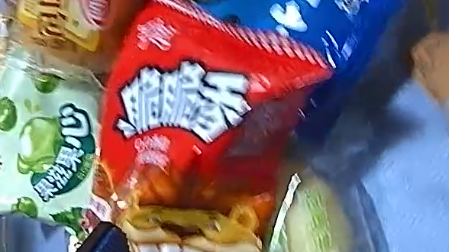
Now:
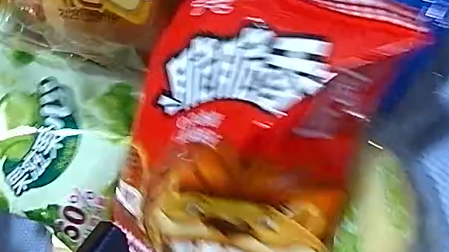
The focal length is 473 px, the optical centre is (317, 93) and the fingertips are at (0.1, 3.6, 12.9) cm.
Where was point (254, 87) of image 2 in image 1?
[192, 116]
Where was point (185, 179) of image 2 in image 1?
[142, 194]
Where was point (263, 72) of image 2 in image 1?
[198, 104]
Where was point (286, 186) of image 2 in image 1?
[226, 197]
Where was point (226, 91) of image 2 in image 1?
[170, 118]
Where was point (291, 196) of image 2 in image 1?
[231, 204]
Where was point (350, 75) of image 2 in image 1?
[269, 106]
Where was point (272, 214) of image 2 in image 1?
[218, 218]
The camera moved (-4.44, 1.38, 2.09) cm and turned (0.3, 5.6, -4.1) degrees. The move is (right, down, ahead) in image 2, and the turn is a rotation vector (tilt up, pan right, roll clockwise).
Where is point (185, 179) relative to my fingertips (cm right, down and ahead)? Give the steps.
Match in image 1: (142, 194)
Lens distortion: too large to triangulate
Depth by eye ≈ 13.5 cm
Right of the camera = (x - centre x) · depth / focal length = (185 - 317) · 13.5 / 473 = -3.8 cm
Down from the camera = (y - centre y) · depth / focal length = (179 - 93) · 13.5 / 473 = 2.5 cm
From the fingertips = (right, down, depth) - fingertips = (-3.8, 2.5, 13.5) - (0.1, 3.6, 12.9) = (-3.9, -1.1, 0.6) cm
Is that point where the fingertips would close? maybe
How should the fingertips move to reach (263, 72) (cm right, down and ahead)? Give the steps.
Match in image 1: (198, 104)
Lens distortion: small
With the camera's turn undone = (198, 104) rotated by (-0.3, -5.6, 4.1) degrees = (147, 96)
Parallax in x = 147 - 263 = -116 px
Pixels from centre = 147 - 317 = -170 px
Depth = (focal length · move right - pixels from centre · move ahead) / parallax = (473 · (-4.44) - (-170) · 2.09) / (-116) = (-2100.12 - (-355.3)) / (-116) = -1744.82 / (-116) = 15.0 cm
Right of the camera = (x - centre x) · depth / focal length = (263 - 317) · 15.0 / 473 = -1.7 cm
Down from the camera = (y - centre y) · depth / focal length = (72 - 93) · 15.0 / 473 = -0.7 cm
From the fingertips = (right, down, depth) - fingertips = (-1.7, -0.7, 15.0) - (0.1, 3.6, 12.9) = (-1.8, -4.3, 2.1) cm
Is that point where the fingertips would close? no
